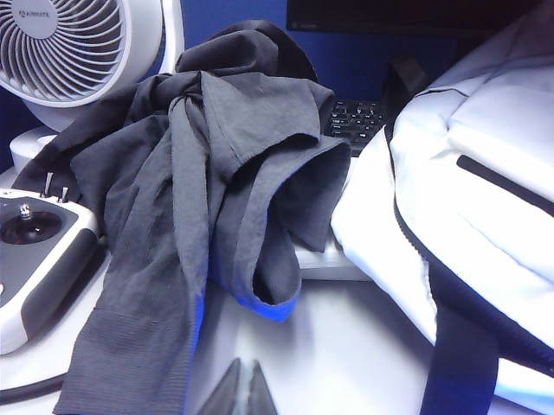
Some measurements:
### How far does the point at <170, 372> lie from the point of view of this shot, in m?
0.202 m

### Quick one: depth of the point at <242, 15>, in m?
0.616 m

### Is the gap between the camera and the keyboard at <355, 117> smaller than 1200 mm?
yes

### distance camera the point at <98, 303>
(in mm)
255 mm

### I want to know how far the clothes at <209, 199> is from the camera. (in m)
0.263 m

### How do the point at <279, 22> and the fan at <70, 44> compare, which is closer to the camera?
the fan at <70, 44>

